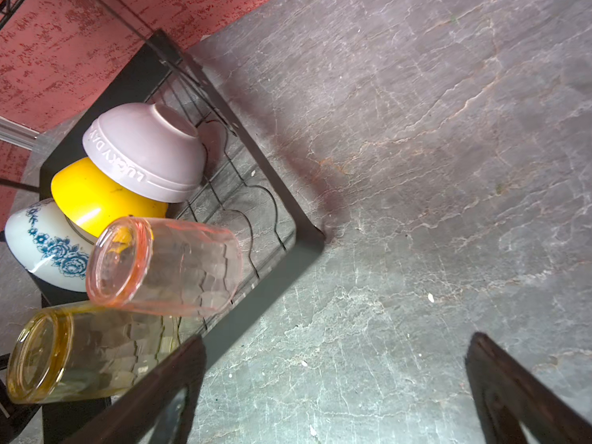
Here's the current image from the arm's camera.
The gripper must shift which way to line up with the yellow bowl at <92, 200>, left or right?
The lateral correction needed for the yellow bowl at <92, 200> is to the left.

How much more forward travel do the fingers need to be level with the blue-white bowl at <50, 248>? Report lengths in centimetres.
Along where the gripper points, the separation between its tips and the blue-white bowl at <50, 248> is 13.7 centimeters.

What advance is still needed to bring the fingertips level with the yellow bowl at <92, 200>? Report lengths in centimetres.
The along-axis distance from the fingertips to the yellow bowl at <92, 200> works out to 16.4 centimeters.

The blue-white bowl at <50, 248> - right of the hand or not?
no

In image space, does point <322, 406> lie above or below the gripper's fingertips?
Point <322, 406> appears below the gripper's fingertips in the picture.

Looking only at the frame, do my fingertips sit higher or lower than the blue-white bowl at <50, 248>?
In the frame, the fingertips appear lower than the blue-white bowl at <50, 248>.

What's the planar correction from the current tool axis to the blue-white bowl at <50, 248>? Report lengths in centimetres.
The alignment correction needed for the blue-white bowl at <50, 248> in the gripper's own frame is 25.0 centimeters left and 5.7 centimeters down.

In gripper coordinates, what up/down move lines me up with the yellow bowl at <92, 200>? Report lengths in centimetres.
For the arm to point straight at the yellow bowl at <92, 200>, its up/down shift in the gripper's frame is 2.6 centimeters down.

